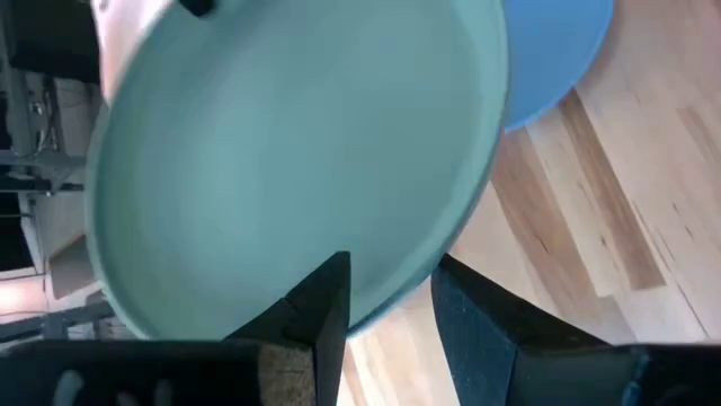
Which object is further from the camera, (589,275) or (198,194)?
(589,275)

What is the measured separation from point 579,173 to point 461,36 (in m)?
0.221

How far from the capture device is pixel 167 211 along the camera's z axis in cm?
16.6

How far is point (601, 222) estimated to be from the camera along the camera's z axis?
280 mm

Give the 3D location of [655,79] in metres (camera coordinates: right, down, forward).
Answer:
(0.209, -0.090, 0.258)

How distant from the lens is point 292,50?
169 millimetres

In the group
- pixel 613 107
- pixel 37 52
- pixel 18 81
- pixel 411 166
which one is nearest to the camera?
pixel 411 166

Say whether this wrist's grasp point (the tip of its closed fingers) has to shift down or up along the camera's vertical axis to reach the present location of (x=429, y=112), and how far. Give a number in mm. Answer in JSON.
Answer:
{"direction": "up", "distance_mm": 52}

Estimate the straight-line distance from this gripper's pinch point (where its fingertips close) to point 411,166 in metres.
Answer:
0.038

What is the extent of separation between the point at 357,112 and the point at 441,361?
0.992 ft

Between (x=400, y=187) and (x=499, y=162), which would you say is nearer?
(x=400, y=187)

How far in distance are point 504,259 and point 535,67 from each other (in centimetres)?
16.4

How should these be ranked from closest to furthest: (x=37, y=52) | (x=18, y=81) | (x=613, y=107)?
(x=613, y=107) < (x=37, y=52) < (x=18, y=81)

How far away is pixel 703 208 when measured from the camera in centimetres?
24.5

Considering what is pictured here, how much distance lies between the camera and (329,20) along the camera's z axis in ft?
0.519

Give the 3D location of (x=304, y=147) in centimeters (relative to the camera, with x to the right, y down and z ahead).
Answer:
(-2.5, -2.5, 15.7)

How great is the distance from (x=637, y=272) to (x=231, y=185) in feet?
0.946

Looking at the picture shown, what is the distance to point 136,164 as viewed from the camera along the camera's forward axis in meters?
0.174

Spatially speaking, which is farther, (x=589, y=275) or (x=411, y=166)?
(x=589, y=275)

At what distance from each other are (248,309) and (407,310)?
0.275 m

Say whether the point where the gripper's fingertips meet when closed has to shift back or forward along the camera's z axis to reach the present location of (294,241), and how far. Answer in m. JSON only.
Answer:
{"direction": "forward", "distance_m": 0.035}

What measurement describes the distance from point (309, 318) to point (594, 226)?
11.37 inches

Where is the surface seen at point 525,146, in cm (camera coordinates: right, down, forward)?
(13.9, -5.1, 31.1)

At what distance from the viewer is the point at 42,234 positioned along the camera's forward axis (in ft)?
11.942

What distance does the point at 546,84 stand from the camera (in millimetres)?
279

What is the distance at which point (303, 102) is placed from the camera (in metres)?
0.163

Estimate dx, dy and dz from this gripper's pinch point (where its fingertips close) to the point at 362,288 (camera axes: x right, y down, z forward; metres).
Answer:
(-0.010, 0.008, 0.010)
